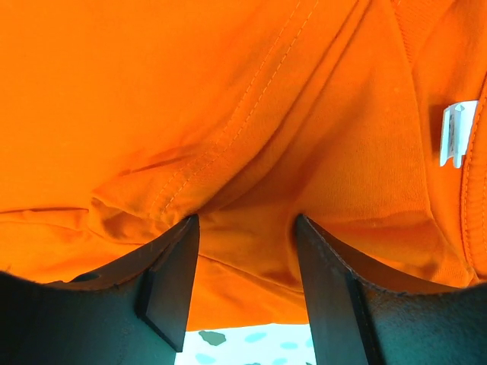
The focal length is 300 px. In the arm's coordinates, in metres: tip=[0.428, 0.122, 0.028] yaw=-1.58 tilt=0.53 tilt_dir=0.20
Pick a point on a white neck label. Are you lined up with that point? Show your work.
White neck label: at (456, 133)
Going straight down, the gripper lands at: (248, 216)
Error right in the image ≈ 0.094 m
Error up in the image ≈ 0.045 m
Image right, in the arm's axes = (cos(yaw), sin(yaw)) = (cos(-1.58), sin(-1.58)) = (-0.009, -1.000)
Image up, in the arm's axes = (-sin(yaw), cos(yaw)) = (1.000, -0.009)
Move = error right × image right + error up × image up = 0.094 × (-0.009, -1.000) + 0.045 × (1.000, -0.009) = (0.044, -0.094) m
New position = tip + move = (0.428, 0.122) + (0.044, -0.094) = (0.472, 0.028) m
Distance to move = √(0.044² + (-0.094)²) = 0.104 m
Lined up (within 0.02 m)? 0.104 ≥ 0.02, so no
